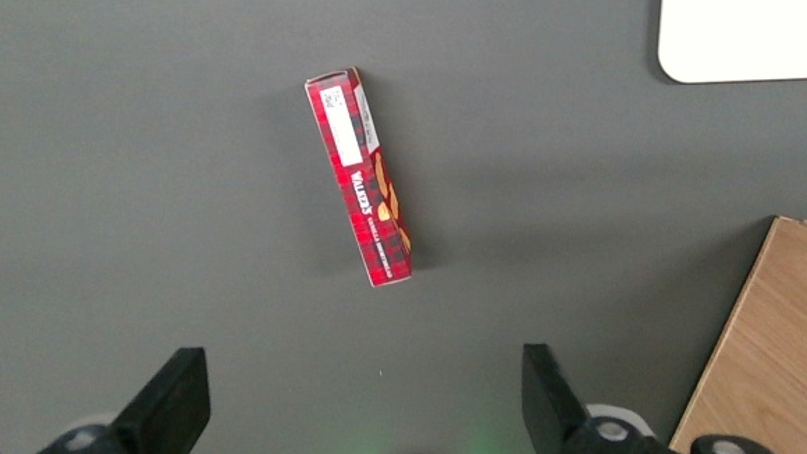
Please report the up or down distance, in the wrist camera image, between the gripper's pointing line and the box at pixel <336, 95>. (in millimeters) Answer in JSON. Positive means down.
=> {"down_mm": -69}
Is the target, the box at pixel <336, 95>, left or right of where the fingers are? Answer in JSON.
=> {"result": "left"}
